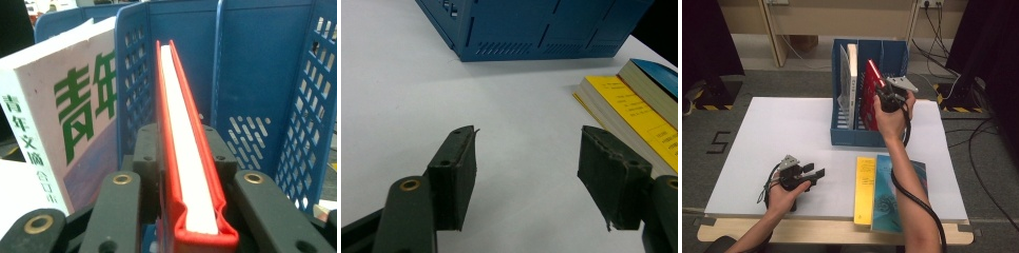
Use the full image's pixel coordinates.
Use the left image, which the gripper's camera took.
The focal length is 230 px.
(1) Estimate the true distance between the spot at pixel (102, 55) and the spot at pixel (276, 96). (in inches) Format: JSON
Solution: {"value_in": 7.9}
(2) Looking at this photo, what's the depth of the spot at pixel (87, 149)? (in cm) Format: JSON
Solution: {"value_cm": 16.4}
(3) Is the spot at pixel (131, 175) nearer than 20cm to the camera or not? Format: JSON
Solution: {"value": true}
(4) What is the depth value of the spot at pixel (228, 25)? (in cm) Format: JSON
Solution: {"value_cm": 24.3}
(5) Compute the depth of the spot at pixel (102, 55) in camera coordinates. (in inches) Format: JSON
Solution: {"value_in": 6.8}
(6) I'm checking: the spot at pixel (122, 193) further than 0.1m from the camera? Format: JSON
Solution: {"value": false}
